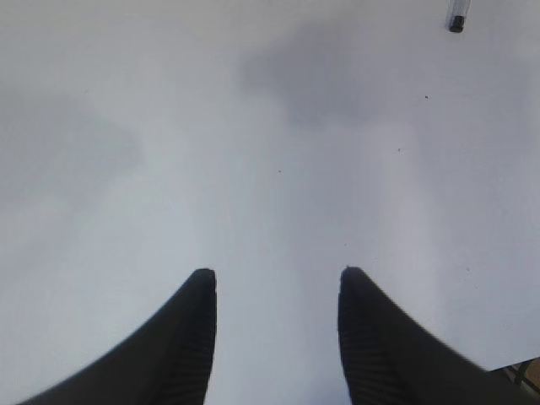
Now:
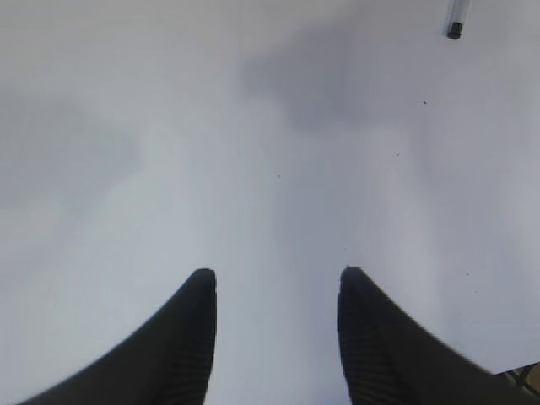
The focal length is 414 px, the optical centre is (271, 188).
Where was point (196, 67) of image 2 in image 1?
[194, 63]
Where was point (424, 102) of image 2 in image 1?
[426, 97]
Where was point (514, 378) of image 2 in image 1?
[513, 373]
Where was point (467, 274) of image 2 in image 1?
[467, 270]
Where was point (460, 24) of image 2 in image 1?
[462, 18]
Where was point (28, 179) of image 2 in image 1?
[25, 176]
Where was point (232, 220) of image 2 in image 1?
[232, 217]
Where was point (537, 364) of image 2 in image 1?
[535, 359]
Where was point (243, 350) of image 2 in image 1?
[243, 347]
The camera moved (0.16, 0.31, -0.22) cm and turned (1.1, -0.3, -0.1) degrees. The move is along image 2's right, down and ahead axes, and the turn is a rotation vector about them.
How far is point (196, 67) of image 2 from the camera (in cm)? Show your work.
In image 1: (194, 63)
Lens distortion: small
With the camera's turn undone = (194, 63) rotated by (-1.1, 0.3, 0.1) degrees = (197, 72)
Parallax in y = 72 - 67 = 5 px, too small to triangulate
Estimated depth ≈ 27.2 cm
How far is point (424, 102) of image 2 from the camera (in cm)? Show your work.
In image 1: (426, 97)
Lens distortion: small
With the camera's turn undone = (426, 97) rotated by (-1.1, 0.3, 0.1) degrees = (428, 105)
Parallax in x = 428 - 424 = 4 px, too small to triangulate
Estimated depth ≈ 29.1 cm
